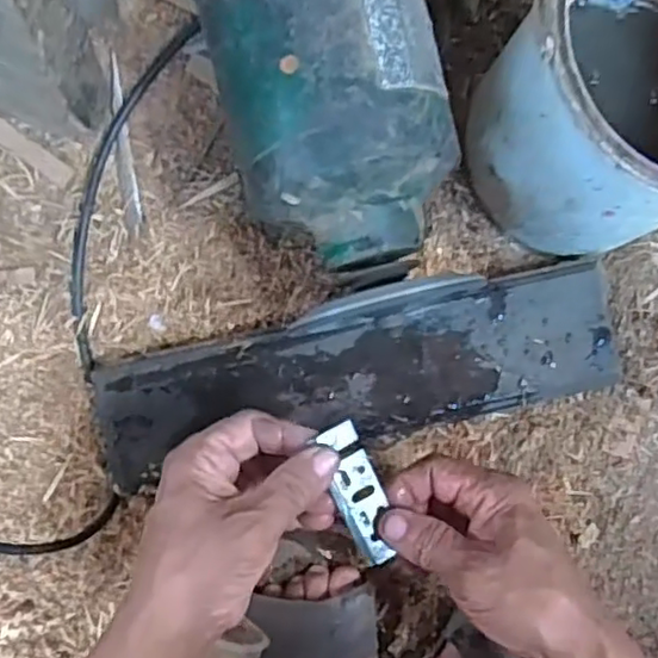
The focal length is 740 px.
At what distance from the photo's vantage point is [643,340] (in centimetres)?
58.3

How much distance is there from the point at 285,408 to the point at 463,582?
0.681 feet

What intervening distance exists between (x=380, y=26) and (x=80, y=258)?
0.938ft

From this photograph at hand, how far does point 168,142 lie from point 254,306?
142 mm

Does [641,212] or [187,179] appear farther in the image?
[187,179]

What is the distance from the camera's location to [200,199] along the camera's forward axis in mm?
580

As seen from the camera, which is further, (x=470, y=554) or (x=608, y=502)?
(x=608, y=502)

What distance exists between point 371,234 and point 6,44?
10.04 inches

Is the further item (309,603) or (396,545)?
(309,603)

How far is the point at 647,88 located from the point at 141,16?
377 millimetres

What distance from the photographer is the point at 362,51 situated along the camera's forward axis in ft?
1.31

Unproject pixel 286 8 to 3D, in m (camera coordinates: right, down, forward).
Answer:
(-0.020, -0.162, 0.403)

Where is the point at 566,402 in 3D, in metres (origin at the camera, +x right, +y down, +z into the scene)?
(0.188, 0.059, 0.573)

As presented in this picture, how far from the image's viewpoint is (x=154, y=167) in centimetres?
58.4

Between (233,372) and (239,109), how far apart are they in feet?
0.59

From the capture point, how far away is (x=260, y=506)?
0.36 metres

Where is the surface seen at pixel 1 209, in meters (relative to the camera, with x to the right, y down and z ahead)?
(-0.240, -0.086, 0.575)

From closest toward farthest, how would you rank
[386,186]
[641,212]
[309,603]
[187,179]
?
[386,186], [641,212], [309,603], [187,179]

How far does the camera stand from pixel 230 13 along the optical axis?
42.0 centimetres

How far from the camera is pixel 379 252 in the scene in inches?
16.89

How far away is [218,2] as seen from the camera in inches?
16.87

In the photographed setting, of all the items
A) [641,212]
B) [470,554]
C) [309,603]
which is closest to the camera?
[470,554]

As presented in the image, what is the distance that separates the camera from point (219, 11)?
1.403 ft
